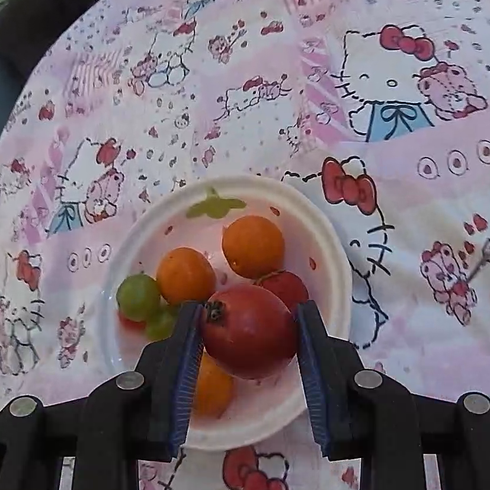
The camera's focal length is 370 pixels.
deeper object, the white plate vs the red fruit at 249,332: The white plate
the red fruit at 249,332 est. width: 2.8 cm
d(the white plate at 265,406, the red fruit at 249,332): 13.4 cm
